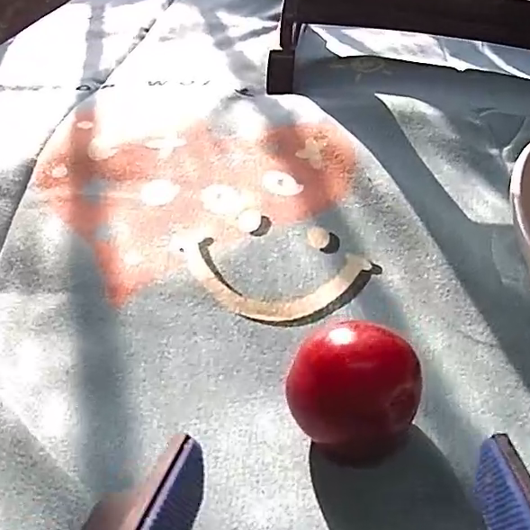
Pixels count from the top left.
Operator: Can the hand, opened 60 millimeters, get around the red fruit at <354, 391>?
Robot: yes
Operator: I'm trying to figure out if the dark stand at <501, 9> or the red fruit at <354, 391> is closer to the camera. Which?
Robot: red fruit
